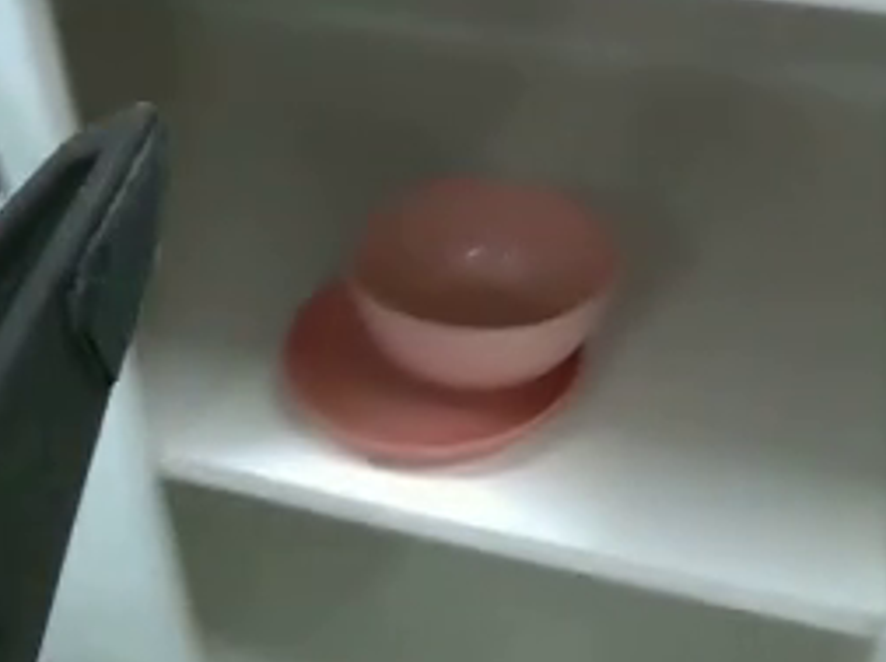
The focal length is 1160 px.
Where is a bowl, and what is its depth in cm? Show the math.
Pixel: (485, 257)
Endpoints: (351, 283), (611, 283)
Size in pixels = 611 - 351 = 260 px
Physical size ≈ 13.2 cm
Depth = focal length · physical size / size in pixels = 1160 · 13.2 / 260 = 58.9 cm
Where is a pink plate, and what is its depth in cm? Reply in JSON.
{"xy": [414, 422], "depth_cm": 57.1}
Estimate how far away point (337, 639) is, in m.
0.791
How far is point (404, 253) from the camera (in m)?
0.627
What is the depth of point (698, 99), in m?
0.809
